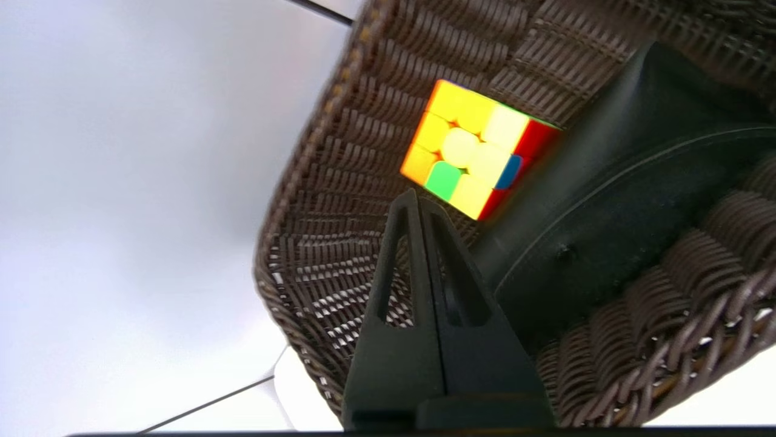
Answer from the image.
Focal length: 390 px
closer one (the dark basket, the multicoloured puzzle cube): dark basket
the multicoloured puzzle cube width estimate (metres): 0.058
